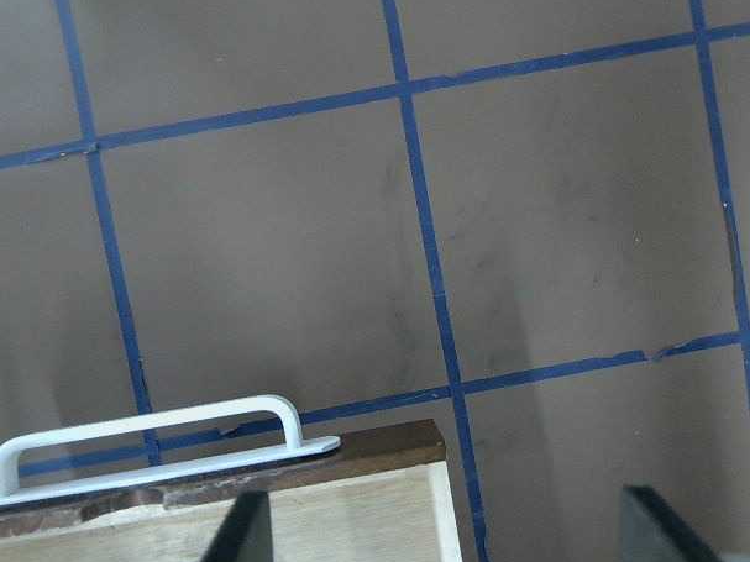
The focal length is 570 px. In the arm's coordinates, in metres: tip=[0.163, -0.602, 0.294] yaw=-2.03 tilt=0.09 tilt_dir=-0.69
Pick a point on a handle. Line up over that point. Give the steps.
Handle: at (294, 447)
Going straight down, the gripper lands at: (406, 361)
Gap right in the image ≈ -0.066 m
Gap up in the image ≈ -0.026 m
Image right, in the arm's axes = (cos(yaw), sin(yaw)) = (cos(-2.03), sin(-2.03)) = (-0.443, -0.896)
Image up, in the arm's axes = (-sin(yaw), cos(yaw)) = (0.896, -0.443)
Move = gap right × image right + gap up × image up = -0.066 × (-0.443, -0.896) + (-0.026) × (0.896, -0.443) = (0.006, 0.071) m
New position = tip + move = (0.163, -0.602) + (0.006, 0.071) = (0.169, -0.531) m
Length of the move = √(0.006² + 0.071²) = 0.071 m
Already lined up (within 0.02 m)? 0.071 ≥ 0.02, so no
